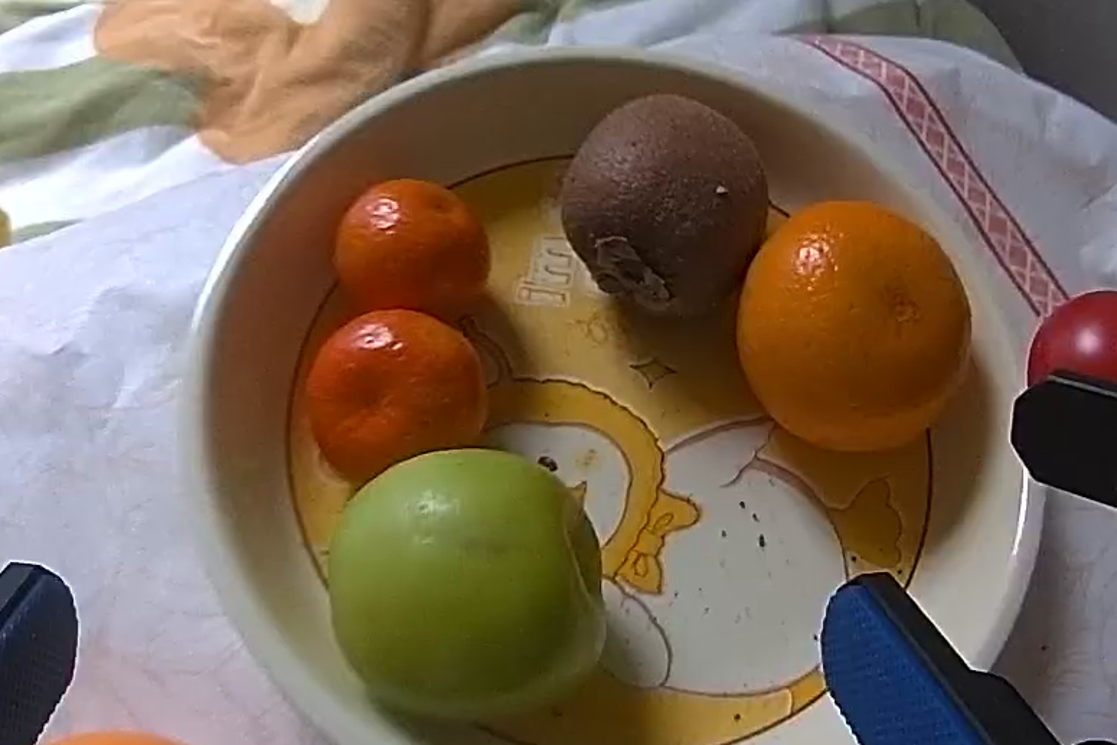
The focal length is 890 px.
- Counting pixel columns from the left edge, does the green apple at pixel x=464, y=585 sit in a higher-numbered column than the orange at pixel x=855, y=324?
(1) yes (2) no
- (2) no
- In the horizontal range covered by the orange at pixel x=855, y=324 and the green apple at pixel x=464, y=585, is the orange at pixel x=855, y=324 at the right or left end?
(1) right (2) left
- (1) right
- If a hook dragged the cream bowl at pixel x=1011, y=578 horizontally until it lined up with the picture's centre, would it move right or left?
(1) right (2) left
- (2) left
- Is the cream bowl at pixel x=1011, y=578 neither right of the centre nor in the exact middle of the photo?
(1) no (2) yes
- (1) no
